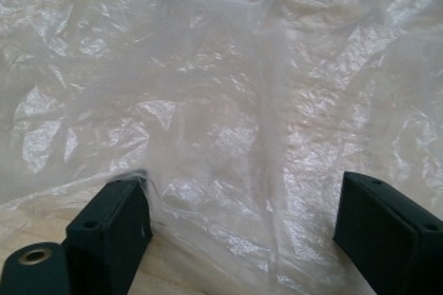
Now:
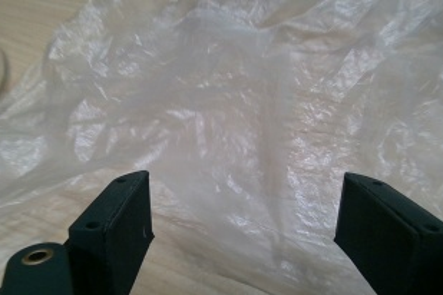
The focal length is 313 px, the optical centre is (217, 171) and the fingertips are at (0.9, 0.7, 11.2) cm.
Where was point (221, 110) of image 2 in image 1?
[208, 100]
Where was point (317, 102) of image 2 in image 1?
[318, 89]
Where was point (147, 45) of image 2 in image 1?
[116, 17]
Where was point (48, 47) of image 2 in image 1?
out of view
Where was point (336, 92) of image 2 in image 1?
[339, 77]
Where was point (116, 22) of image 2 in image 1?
out of view
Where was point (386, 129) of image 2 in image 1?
[402, 121]
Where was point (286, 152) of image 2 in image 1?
[282, 150]
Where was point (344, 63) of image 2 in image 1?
[349, 43]
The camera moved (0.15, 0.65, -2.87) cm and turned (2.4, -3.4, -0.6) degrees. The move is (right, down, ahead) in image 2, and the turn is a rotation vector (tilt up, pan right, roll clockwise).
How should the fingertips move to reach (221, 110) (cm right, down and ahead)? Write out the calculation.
In image 1: (208, 100)
Lens distortion: small
Without the rotation = (208, 100) rotated by (-2.4, 3.4, 0.6) degrees = (227, 114)
Parallax in x = 227 - 221 = 6 px, too small to triangulate
Estimated depth ≈ 16.6 cm
Right of the camera = (x - centre x) * depth / focal length = (221 - 217) * 16.6 / 313 = 0.2 cm
Down from the camera = (y - centre y) * depth / focal length = (110 - 171) * 16.6 / 313 = -3.2 cm
From the fingertips = (right, down, depth) - fingertips = (0.2, -3.2, 16.6) - (0.9, 0.7, 11.2) = (-0.7, -3.9, 5.4) cm
Would the fingertips close on that exact spot? no
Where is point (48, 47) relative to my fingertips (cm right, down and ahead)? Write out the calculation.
In image 1: out of view, so can't triangulate
Estimated depth ≈ 20.4 cm
Right of the camera ≈ -11.2 cm
Down from the camera ≈ -8.2 cm
From the fingertips = (right, down, depth) - fingertips = (-11.2, -8.2, 20.4) - (0.9, 0.7, 11.2) = (-12.1, -8.9, 9.2) cm
Would the fingertips close on that exact spot? no
